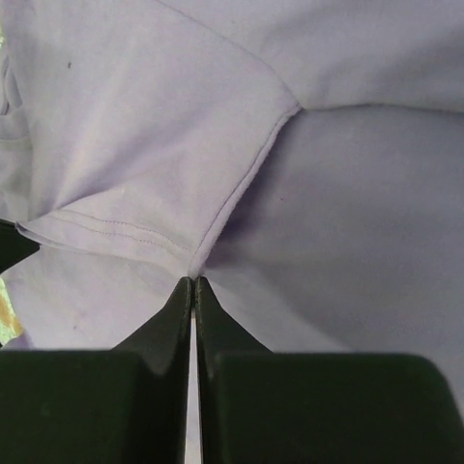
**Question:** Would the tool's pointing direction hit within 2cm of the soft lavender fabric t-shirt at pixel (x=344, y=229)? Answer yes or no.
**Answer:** no

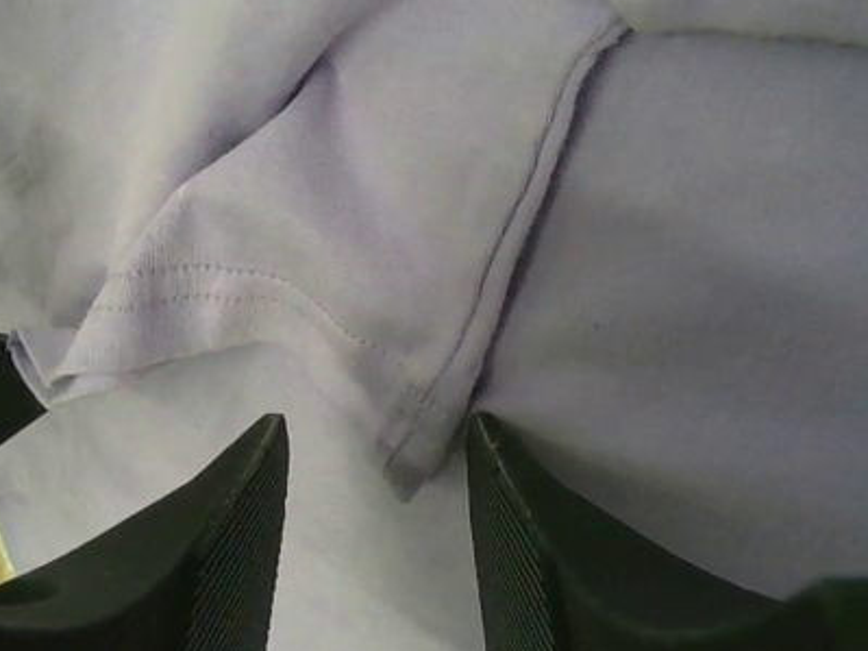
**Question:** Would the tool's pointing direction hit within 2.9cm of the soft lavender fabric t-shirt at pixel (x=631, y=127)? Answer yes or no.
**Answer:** no

